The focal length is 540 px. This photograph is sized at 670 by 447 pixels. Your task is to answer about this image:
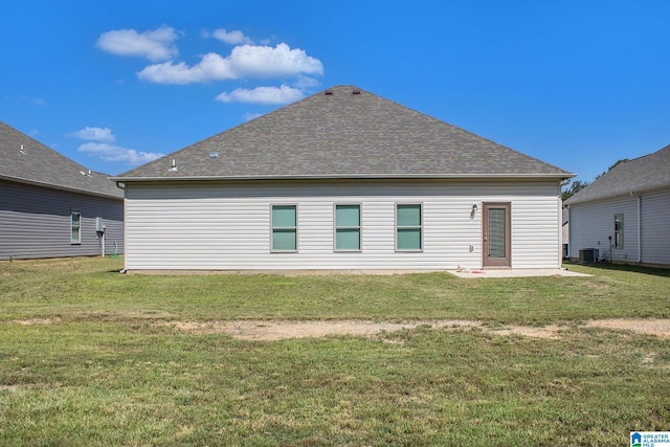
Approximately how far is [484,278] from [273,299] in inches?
234

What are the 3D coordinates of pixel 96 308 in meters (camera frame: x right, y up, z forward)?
(-4.29, -1.53, 9.66)

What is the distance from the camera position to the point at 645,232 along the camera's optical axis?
20797mm

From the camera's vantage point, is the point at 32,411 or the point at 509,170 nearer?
the point at 32,411

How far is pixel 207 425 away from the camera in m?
3.79

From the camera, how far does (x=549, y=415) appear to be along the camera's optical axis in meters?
3.96

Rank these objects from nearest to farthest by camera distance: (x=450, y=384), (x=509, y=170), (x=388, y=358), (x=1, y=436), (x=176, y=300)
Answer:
(x=1, y=436) → (x=450, y=384) → (x=388, y=358) → (x=176, y=300) → (x=509, y=170)

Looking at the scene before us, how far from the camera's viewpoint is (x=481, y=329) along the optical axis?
752 centimetres

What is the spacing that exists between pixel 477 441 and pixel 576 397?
1.37m

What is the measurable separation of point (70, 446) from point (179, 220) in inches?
524

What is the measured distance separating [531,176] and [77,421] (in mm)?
14501

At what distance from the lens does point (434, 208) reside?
16.2 m

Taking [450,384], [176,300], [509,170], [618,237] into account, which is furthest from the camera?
[618,237]

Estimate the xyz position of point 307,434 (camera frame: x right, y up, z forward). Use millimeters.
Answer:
(-187, -1425, 3615)

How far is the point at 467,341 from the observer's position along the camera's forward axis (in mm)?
6633

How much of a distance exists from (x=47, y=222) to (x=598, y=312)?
72.7 ft

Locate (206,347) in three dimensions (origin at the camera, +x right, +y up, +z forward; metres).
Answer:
(-1.54, -1.48, 6.44)

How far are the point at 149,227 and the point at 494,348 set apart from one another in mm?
12653

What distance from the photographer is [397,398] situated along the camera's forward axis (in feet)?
14.4

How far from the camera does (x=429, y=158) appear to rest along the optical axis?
1664cm

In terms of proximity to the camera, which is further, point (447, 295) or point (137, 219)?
point (137, 219)

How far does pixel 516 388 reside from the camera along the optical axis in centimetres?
462

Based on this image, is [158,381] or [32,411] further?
[158,381]
